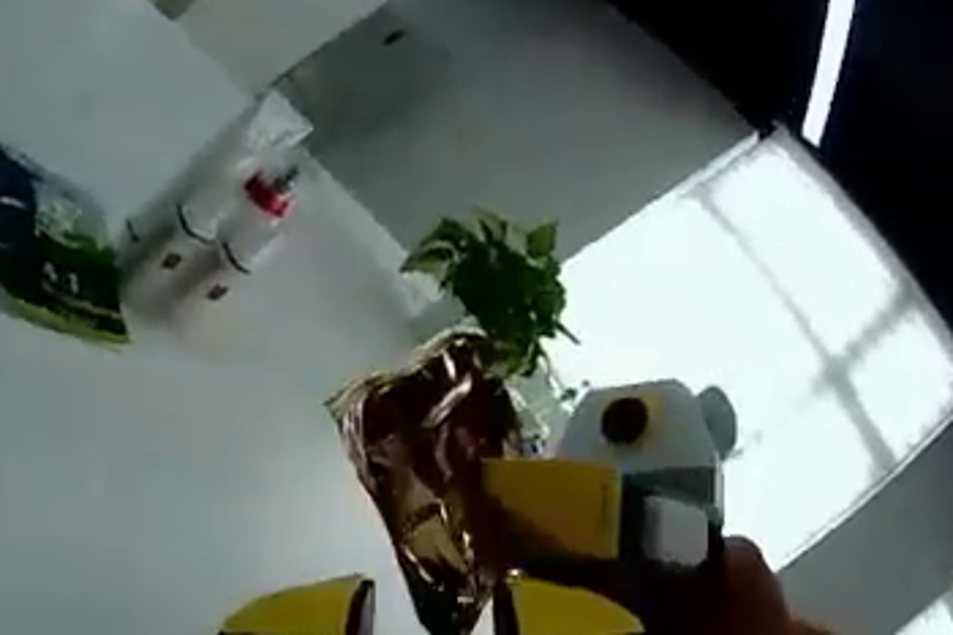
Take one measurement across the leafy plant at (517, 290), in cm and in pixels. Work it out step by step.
Actual size ≈ 33.6 cm
Endpoints: (454, 219), (555, 333)
Size in the image = √((555 − 454)² + (333 − 219)²) = 152 px
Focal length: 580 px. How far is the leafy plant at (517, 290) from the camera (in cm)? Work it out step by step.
Depth = focal length × actual size / size in the image = 580 × 33.6 / 152 = 128.2 cm
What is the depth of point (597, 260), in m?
2.702
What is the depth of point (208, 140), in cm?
77.1
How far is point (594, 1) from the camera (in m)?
3.100
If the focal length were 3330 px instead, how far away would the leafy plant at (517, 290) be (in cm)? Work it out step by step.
Depth = focal length × actual size / size in the image = 3330 × 33.6 / 152 = 736.1 cm
